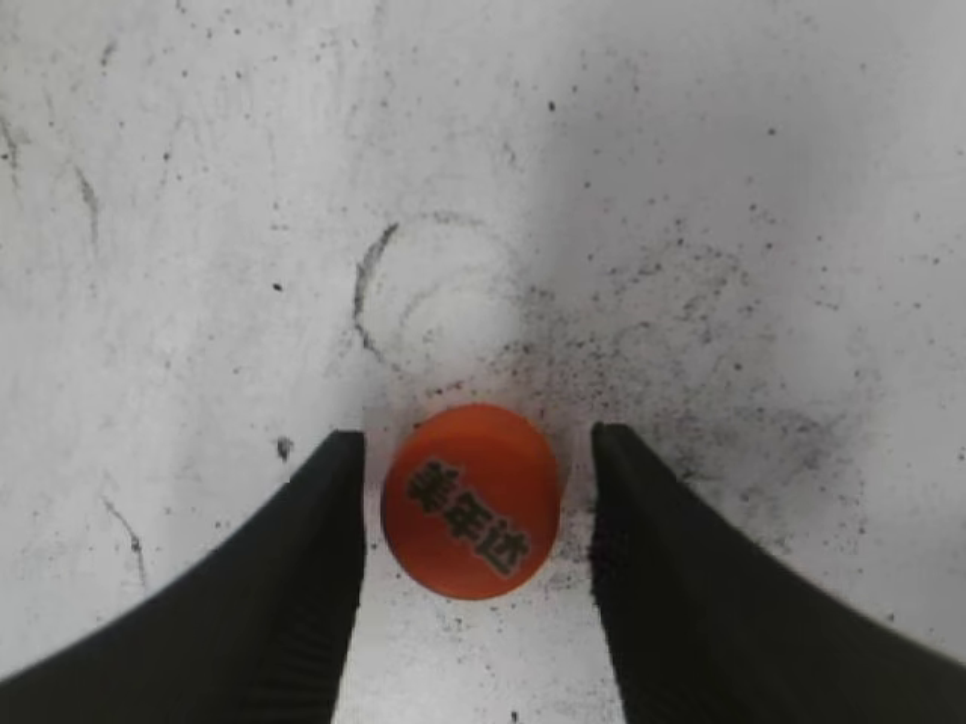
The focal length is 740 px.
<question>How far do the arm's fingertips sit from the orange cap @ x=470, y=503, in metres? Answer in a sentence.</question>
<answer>The separation between the fingertips and the orange cap @ x=470, y=503 measures 0.006 m.</answer>
